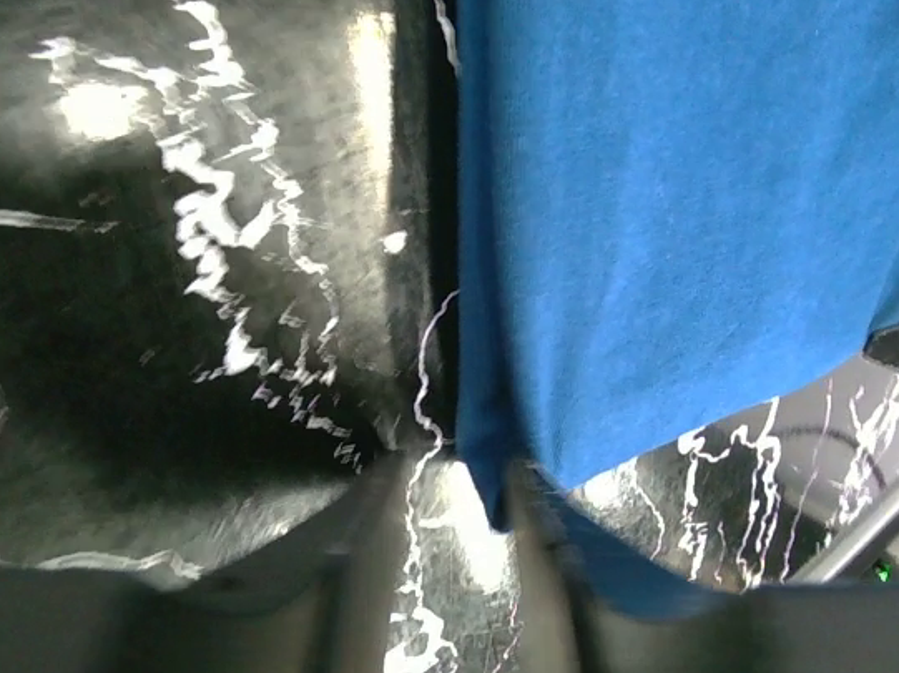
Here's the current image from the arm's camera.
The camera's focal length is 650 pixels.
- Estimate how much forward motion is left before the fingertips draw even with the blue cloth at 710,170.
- 2.2 in ahead.
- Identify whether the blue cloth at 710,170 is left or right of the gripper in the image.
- Confirmed: right.
